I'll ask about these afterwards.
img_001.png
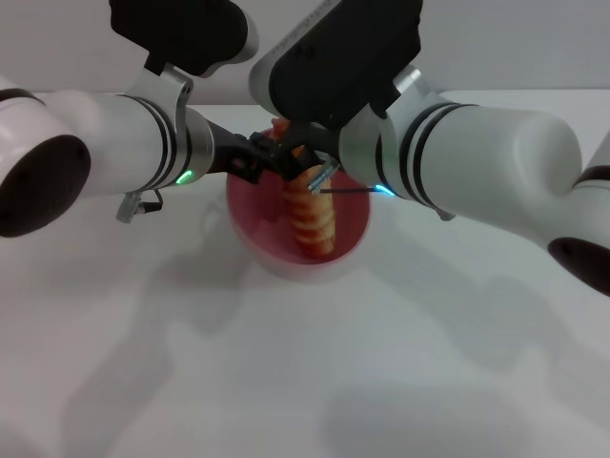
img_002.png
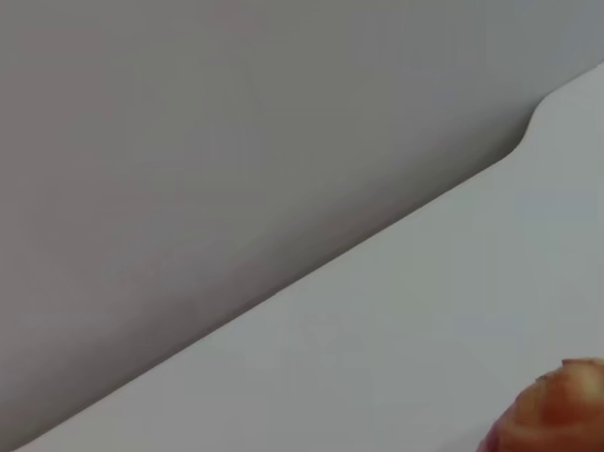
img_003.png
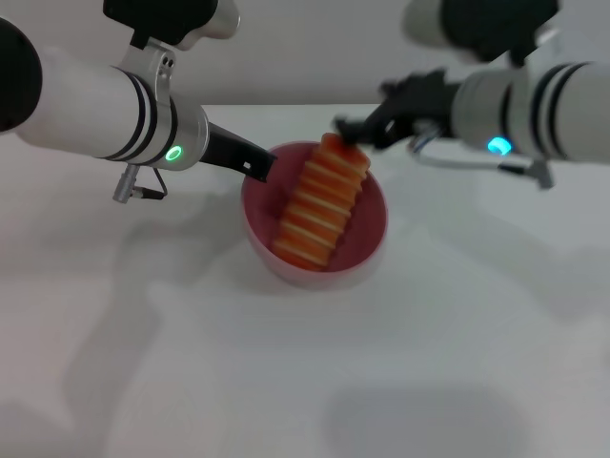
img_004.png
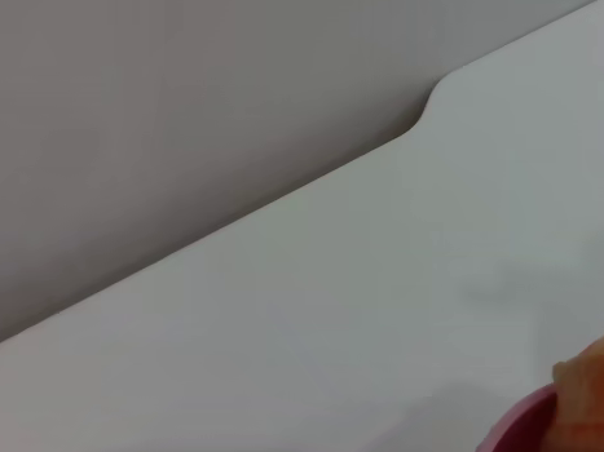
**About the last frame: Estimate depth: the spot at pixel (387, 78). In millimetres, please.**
451 mm

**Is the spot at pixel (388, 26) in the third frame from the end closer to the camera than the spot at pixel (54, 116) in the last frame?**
no

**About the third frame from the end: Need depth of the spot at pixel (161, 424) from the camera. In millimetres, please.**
377 mm

